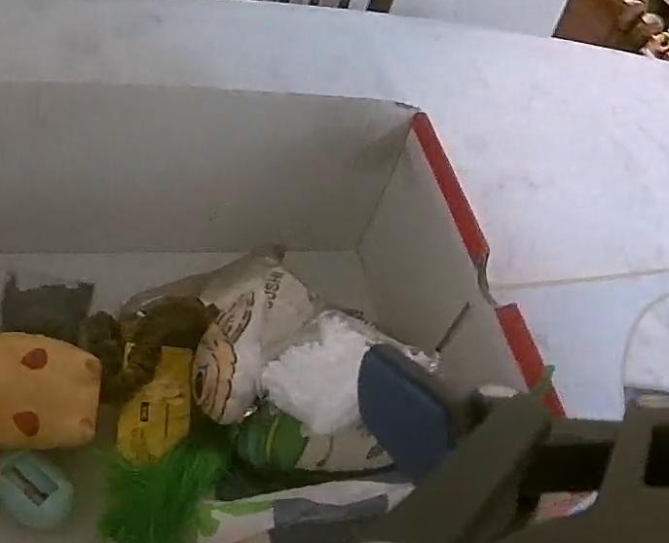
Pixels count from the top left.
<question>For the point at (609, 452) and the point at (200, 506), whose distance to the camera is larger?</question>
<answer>the point at (200, 506)</answer>
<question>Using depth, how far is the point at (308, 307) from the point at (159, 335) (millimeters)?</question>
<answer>74 millimeters</answer>
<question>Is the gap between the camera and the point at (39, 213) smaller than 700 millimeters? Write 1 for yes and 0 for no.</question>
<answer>1</answer>
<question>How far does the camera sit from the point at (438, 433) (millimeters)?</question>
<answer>123 millimeters</answer>
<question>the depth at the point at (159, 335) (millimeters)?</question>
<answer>307 millimeters</answer>
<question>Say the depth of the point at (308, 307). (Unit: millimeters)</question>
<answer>344 millimeters</answer>
